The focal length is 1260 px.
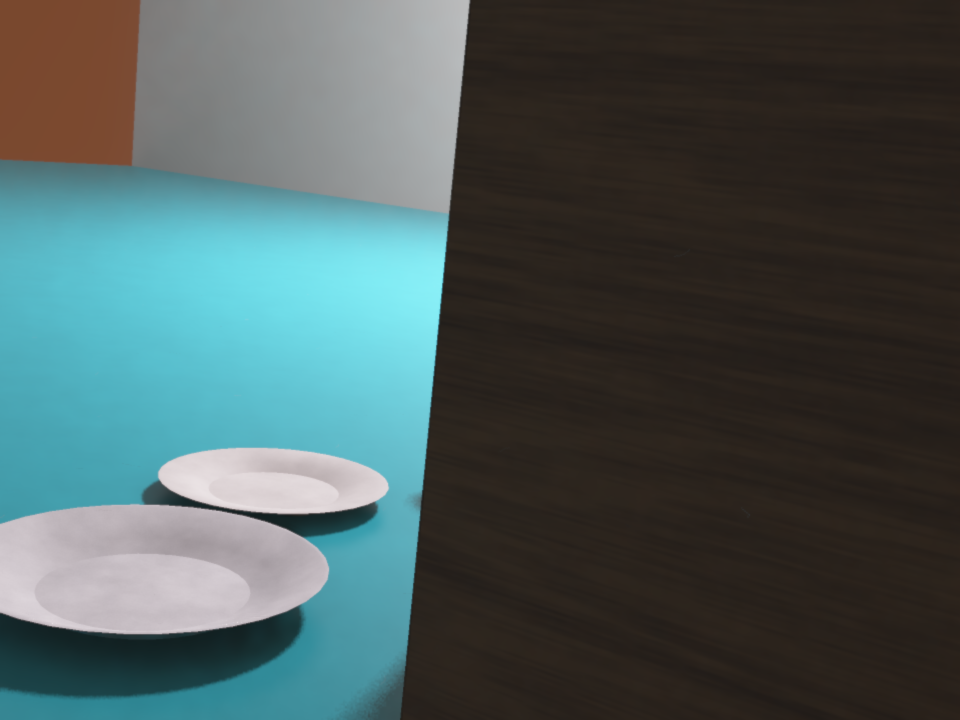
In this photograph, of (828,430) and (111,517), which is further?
(111,517)

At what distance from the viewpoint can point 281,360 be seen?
1.644 metres

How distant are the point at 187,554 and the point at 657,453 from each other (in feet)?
1.732

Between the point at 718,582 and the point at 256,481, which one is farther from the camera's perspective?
the point at 256,481

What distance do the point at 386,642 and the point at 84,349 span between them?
3.052 feet

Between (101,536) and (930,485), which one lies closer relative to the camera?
(930,485)

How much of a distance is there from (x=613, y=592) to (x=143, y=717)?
1.036ft

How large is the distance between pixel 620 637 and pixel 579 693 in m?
0.030

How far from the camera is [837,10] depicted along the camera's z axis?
399 mm

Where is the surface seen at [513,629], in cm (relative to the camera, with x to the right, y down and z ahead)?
(1.3, 10.5, 48.9)

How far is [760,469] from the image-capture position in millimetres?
427

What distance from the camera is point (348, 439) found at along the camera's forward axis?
1.274 meters

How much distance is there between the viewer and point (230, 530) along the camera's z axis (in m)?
0.912

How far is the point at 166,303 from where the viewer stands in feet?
6.588

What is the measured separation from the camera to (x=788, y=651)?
42.8cm

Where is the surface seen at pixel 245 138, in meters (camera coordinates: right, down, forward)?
(-1.010, -0.954, 5.426)

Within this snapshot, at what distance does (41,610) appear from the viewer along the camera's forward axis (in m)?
0.768

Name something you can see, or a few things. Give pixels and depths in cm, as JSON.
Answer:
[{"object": "plate", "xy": [273, 481], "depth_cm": 108.9}]
